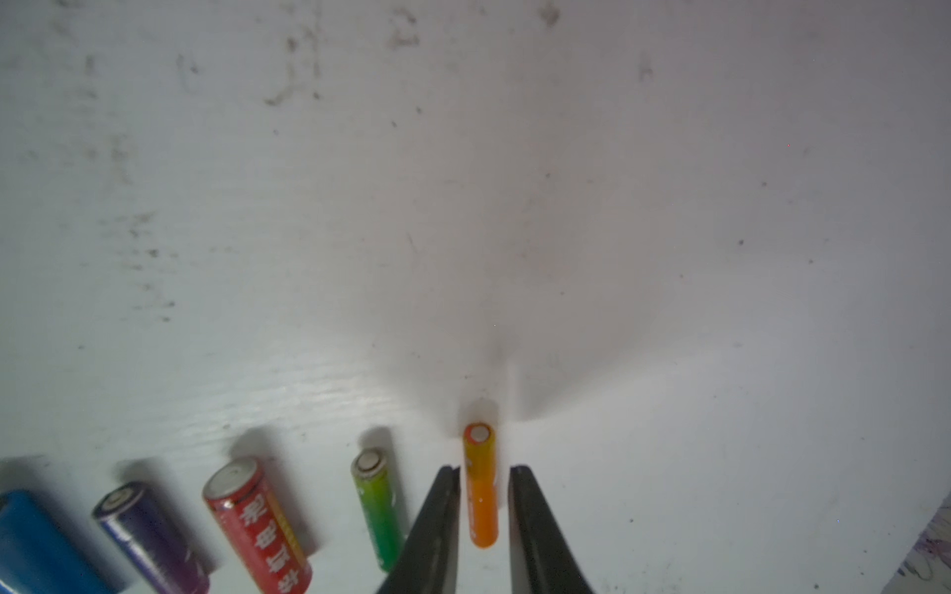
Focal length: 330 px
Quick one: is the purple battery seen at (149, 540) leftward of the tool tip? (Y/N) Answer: Y
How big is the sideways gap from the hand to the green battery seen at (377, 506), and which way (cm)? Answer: 2.9 cm to the left
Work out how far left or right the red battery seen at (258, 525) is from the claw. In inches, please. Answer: 2.4 in to the left
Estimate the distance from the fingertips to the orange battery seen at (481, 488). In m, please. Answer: around 0.008 m
